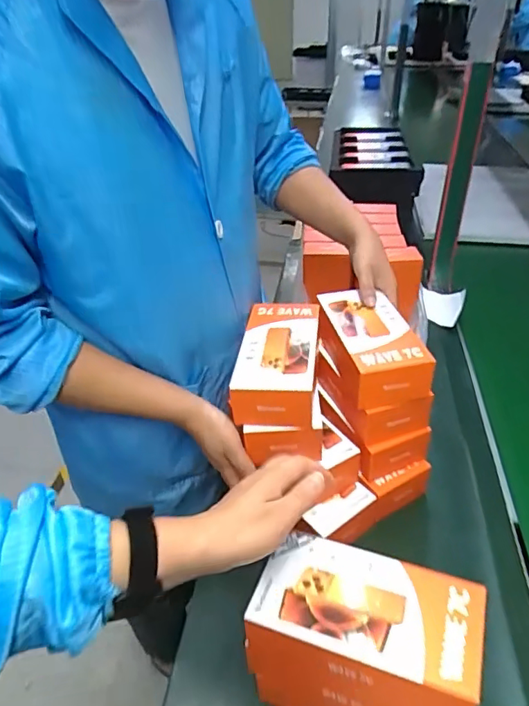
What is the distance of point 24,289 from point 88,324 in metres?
0.074

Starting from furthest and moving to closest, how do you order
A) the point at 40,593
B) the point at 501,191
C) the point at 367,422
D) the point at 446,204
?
the point at 501,191
the point at 446,204
the point at 367,422
the point at 40,593

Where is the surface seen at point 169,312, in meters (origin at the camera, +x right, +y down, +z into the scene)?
(-0.107, -0.046, 0.591)

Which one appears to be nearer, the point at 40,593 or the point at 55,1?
the point at 40,593

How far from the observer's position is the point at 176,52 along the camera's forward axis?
1.795 feet

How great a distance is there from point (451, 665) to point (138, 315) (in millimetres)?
440

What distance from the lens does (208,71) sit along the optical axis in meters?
0.558

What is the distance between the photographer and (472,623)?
0.393m

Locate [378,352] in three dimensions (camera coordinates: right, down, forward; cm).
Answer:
(13.6, 0.0, 60.9)

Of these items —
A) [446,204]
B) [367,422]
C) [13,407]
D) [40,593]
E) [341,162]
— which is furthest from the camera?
[341,162]

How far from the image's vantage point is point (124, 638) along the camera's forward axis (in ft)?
4.019

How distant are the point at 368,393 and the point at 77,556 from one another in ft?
1.189

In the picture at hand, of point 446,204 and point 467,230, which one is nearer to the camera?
point 446,204

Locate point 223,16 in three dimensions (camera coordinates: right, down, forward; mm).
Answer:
(-47, -391, 613)

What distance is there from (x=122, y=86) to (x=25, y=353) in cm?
27.9

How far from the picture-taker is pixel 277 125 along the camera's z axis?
758 mm

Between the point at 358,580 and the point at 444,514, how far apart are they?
0.348 m

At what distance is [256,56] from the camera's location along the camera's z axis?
682 mm

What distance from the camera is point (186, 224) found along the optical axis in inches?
22.25

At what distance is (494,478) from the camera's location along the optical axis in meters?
0.729

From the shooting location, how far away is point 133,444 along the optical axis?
0.676 metres

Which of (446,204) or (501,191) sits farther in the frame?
(501,191)

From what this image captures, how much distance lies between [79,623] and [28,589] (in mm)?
39
